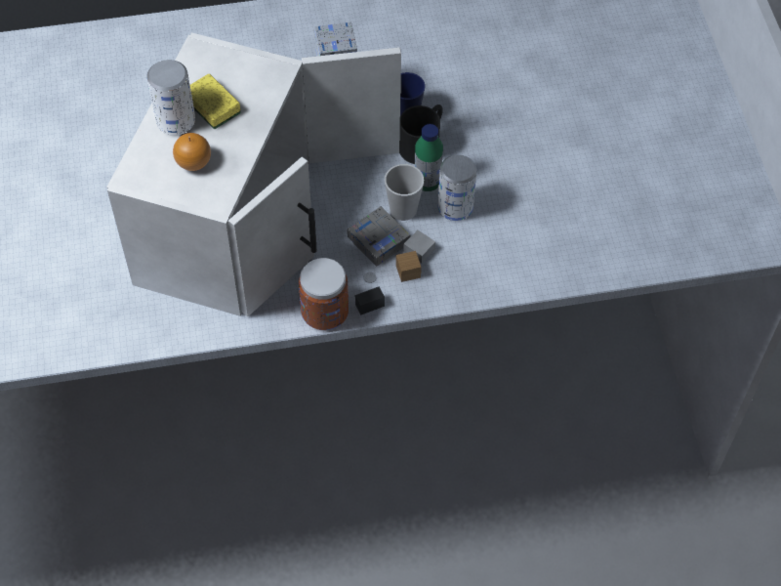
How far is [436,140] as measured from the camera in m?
2.597

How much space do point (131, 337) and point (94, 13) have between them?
76.4cm

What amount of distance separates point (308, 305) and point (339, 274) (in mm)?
77

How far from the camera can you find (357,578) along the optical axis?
3.227 metres

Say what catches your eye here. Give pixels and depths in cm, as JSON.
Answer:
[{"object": "sponge", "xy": [214, 102], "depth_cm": 240.5}, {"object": "jar", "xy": [323, 294], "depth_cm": 243.6}]

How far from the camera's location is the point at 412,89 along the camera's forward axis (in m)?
2.762

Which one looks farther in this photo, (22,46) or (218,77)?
(22,46)

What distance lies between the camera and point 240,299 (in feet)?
8.231

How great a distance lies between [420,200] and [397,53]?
12.19 inches

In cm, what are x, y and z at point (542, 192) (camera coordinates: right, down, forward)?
(28.6, -18.8, 269.7)

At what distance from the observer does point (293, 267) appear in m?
2.570

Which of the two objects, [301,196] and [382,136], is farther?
[382,136]

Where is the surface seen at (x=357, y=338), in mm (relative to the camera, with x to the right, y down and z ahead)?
(-81, 113, 3562)

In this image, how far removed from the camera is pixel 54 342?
8.253ft

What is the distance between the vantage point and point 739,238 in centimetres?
264.5

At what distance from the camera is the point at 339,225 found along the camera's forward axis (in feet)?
8.708

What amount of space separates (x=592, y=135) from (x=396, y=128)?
390 mm
